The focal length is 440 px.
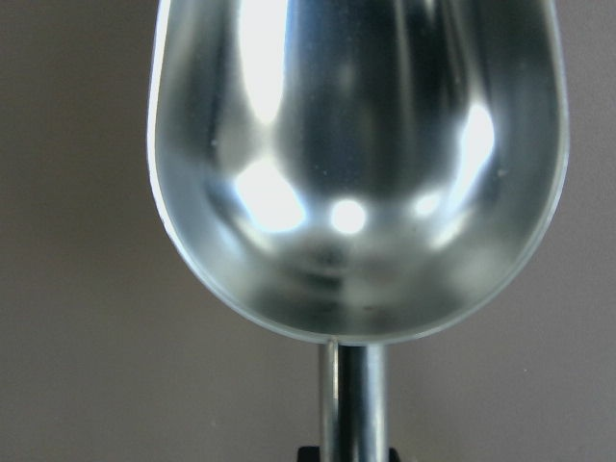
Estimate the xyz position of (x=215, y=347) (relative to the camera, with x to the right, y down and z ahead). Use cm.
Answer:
(-5.0, 6.2, 23.5)

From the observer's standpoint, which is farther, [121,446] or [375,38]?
[121,446]

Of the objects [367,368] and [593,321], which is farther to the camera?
[593,321]

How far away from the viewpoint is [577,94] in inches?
6.88

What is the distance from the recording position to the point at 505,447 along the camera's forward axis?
9.59 inches

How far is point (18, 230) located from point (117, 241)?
5.0 cm

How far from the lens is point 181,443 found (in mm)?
263

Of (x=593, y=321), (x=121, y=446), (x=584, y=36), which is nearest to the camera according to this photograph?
(x=584, y=36)

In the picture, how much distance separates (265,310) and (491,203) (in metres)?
0.07

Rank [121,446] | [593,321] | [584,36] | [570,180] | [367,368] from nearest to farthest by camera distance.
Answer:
[367,368] → [584,36] → [570,180] → [593,321] → [121,446]

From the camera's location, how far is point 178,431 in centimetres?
25.9

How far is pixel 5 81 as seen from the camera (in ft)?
0.63

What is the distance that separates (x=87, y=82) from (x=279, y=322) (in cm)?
14.7

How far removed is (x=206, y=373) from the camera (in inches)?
9.52

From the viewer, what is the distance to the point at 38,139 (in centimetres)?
20.0

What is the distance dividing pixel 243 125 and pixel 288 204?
0.02 metres

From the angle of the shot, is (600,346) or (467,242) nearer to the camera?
(467,242)

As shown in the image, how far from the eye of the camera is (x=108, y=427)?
0.863 feet

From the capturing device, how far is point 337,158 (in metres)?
0.12

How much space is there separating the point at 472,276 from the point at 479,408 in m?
0.15

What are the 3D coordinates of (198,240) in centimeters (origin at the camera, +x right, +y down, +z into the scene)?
(-2.7, 0.3, 10.9)

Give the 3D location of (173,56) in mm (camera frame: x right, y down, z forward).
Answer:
(-33, -42, 107)
